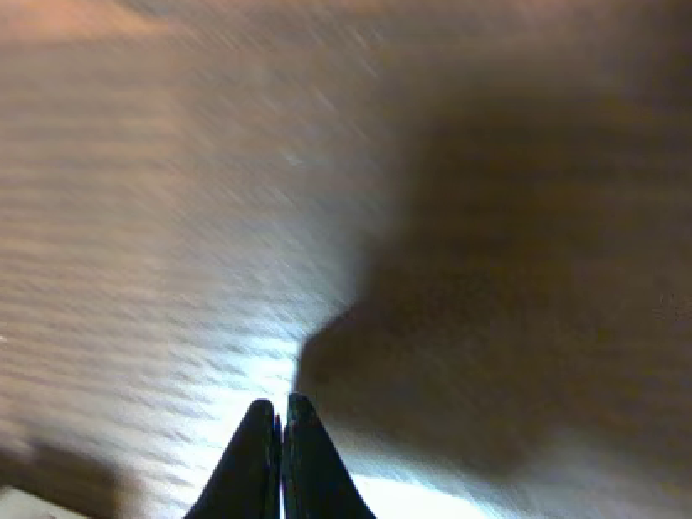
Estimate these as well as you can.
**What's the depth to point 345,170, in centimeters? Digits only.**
9.8

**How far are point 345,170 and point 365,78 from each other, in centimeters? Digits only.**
1.6

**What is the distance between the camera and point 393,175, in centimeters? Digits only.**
9.7

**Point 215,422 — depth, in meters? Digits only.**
0.110

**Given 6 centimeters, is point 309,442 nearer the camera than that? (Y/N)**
N

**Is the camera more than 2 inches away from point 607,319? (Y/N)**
Y

